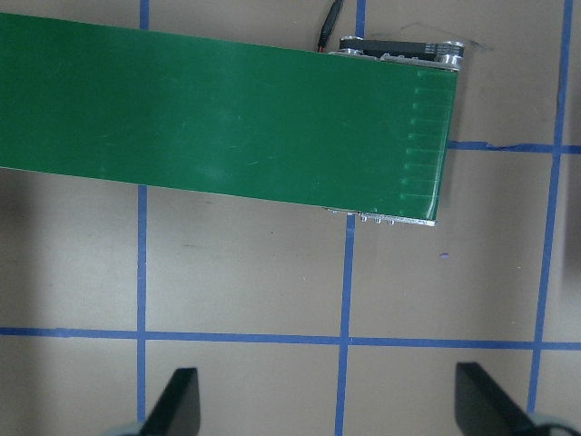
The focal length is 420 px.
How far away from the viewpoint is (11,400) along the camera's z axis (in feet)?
1.675

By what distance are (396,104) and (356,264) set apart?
7.55 inches

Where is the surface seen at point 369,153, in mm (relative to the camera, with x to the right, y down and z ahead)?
(74, -62, 420)

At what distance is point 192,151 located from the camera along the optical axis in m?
0.416

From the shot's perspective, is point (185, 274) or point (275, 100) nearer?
point (275, 100)

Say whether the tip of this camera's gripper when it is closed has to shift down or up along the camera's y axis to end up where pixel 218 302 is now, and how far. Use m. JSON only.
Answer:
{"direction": "down", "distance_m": 0.044}

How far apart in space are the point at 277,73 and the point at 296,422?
16.21 inches

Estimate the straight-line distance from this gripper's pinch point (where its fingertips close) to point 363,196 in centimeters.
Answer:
28.0

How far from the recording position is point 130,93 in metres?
0.411

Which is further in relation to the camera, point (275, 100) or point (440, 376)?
point (440, 376)

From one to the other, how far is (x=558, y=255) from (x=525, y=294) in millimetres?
62

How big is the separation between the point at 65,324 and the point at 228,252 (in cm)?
21.5

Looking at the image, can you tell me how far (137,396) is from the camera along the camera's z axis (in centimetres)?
51.3

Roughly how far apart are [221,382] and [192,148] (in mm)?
288

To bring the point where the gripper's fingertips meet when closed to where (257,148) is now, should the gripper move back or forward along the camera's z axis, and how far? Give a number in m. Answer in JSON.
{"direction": "forward", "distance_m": 0.257}

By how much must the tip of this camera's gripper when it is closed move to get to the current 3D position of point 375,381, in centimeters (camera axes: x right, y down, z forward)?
(8.7, 14.5, 35.7)

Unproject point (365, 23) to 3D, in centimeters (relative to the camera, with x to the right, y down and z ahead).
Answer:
(7.9, -21.8, 47.5)

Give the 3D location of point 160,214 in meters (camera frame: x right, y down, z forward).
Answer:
(-0.159, 0.000, 0.491)

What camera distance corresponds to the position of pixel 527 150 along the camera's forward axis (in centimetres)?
49.2

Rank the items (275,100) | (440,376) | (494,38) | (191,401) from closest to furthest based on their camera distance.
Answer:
(191,401) → (275,100) → (494,38) → (440,376)

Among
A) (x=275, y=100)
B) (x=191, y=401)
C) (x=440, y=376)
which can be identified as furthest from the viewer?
(x=440, y=376)

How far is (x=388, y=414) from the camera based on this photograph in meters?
0.521

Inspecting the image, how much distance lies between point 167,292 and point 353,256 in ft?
0.742

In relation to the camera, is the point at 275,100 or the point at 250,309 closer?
the point at 275,100

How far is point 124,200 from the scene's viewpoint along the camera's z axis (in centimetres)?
48.8

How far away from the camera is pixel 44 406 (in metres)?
0.512

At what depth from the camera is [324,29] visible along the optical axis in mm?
469
